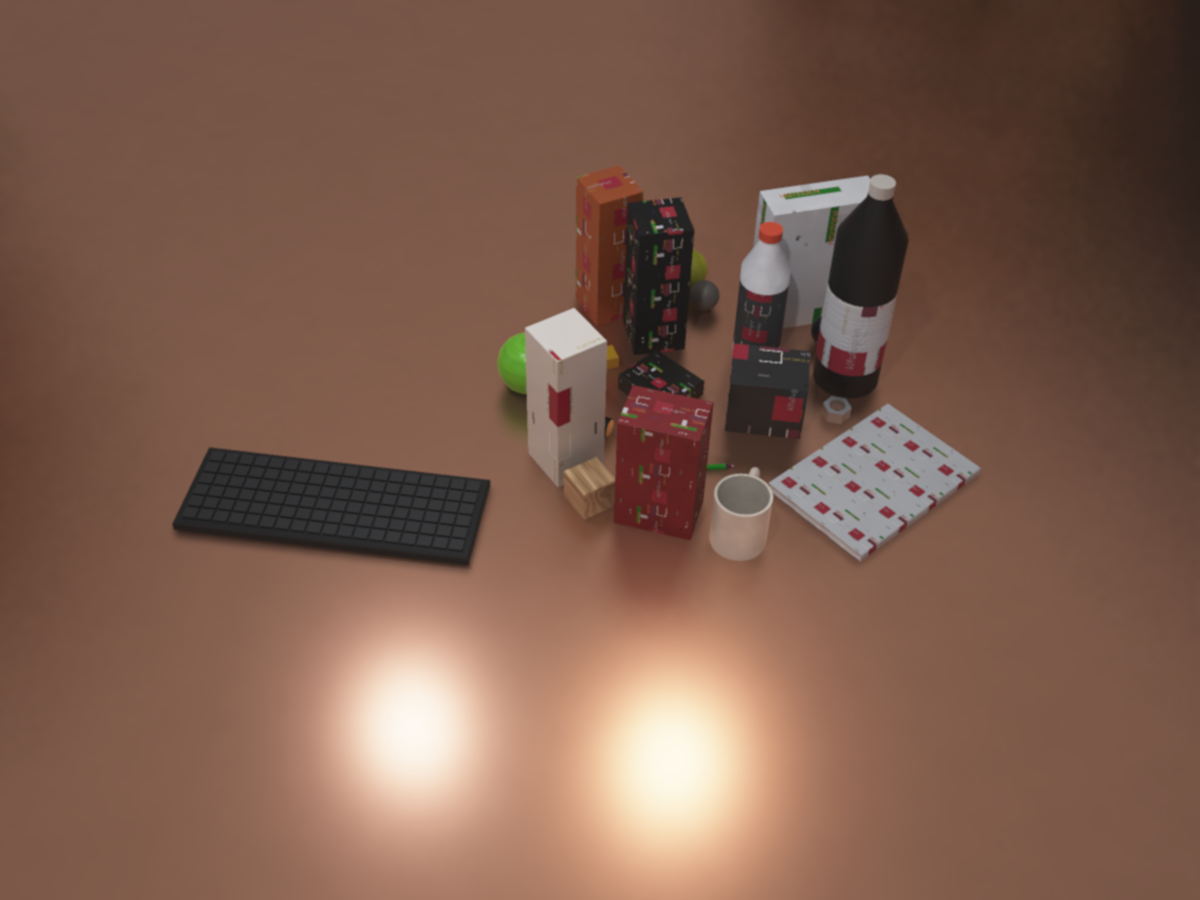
depth of the mug at pixel x=739, y=528
Measure in m. Number only.

1.59

what depth is the book at pixel x=873, y=481 at
Measure in m. Number only.

1.71

How far away from the viewer does the bottle at pixel x=861, y=294 sit in m? Number only.

1.71

